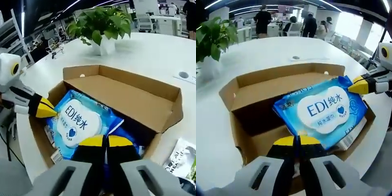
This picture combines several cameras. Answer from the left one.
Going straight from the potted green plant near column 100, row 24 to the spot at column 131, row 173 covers 55 centimetres.
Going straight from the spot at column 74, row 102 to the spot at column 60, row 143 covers 8 centimetres.
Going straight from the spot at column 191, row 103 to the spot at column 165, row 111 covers 13 centimetres.
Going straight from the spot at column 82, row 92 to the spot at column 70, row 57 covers 65 centimetres.
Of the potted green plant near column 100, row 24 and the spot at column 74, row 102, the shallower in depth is the spot at column 74, row 102.
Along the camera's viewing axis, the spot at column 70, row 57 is 77 centimetres out.
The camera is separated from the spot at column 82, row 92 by 23 centimetres.
